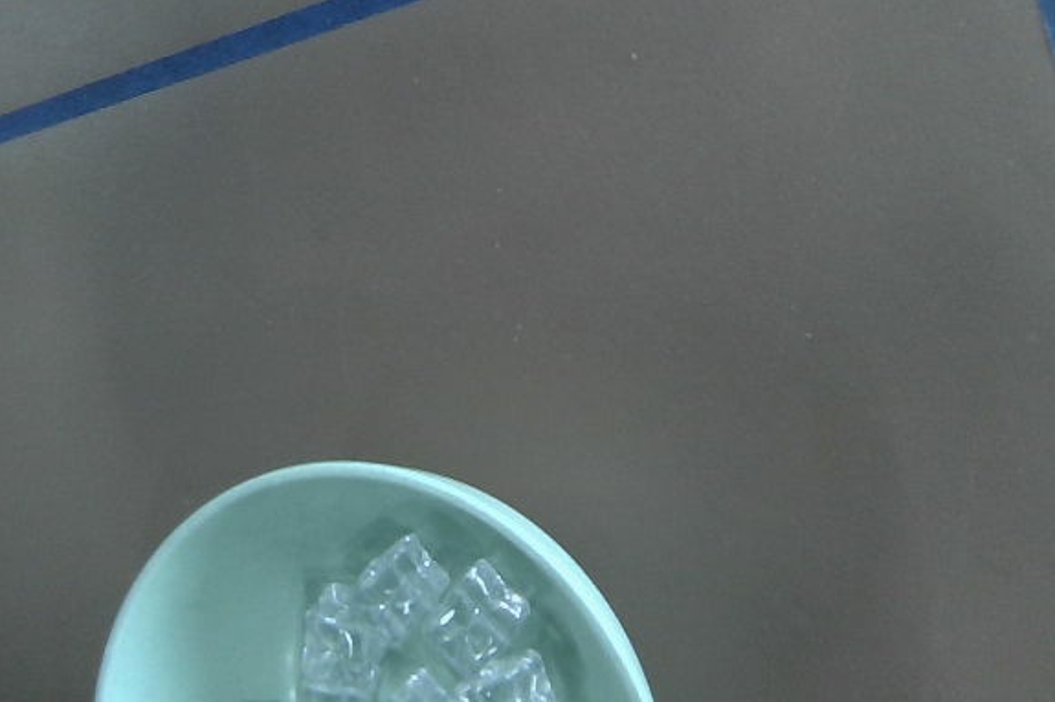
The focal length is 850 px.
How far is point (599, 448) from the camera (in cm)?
22.8
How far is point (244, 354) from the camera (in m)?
0.265
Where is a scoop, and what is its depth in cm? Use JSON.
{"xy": [208, 618], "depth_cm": 21.7}
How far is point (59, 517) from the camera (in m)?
0.284
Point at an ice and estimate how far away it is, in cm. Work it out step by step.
Location: (474, 627)
Edge pixels: (442, 655), (509, 587)
Apparent span = √((509 - 442)² + (655 - 587)²) = 95 px
Actual span ≈ 2.6 cm
Depth = focal length × actual span / apparent span = 850 × 2.6 / 95 = 23.3 cm
